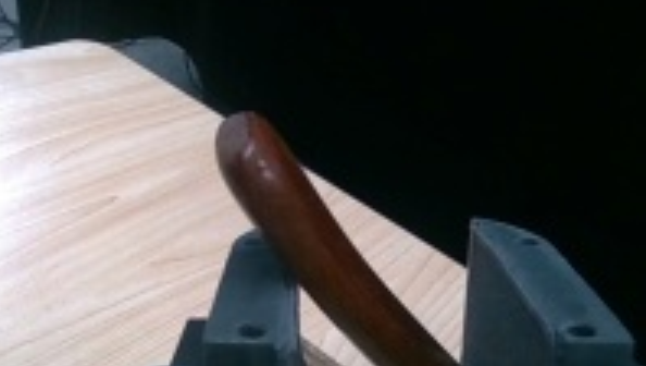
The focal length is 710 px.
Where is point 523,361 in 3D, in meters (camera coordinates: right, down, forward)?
(0.024, 0.021, 0.084)

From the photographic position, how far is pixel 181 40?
5.395ft

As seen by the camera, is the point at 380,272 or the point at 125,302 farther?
the point at 380,272

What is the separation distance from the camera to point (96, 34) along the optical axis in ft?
4.889

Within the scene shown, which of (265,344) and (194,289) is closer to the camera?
(265,344)

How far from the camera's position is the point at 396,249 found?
45.5 cm

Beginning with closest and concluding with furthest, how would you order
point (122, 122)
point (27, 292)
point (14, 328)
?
point (14, 328) < point (27, 292) < point (122, 122)

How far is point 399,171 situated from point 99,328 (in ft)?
3.320

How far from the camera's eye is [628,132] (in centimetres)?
102.4

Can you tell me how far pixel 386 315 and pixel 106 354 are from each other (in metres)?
0.261

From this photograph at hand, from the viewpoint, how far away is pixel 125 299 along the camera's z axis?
35.2 cm

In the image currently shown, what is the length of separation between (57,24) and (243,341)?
1.478 metres

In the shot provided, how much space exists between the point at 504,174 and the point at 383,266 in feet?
2.556

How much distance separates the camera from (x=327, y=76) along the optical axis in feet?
4.489

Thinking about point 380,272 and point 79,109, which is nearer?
point 380,272

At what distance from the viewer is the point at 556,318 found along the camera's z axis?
80 millimetres

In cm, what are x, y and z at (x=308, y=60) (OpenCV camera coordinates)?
(-3.0, -23.4, 139.3)

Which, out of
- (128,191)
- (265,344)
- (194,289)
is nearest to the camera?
(265,344)

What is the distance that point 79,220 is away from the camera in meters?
0.393

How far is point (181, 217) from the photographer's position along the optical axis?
42.1 cm

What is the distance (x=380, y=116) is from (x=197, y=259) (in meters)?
0.947

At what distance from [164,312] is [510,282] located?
0.286 metres

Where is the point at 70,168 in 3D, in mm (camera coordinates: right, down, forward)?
(-155, -9, 431)
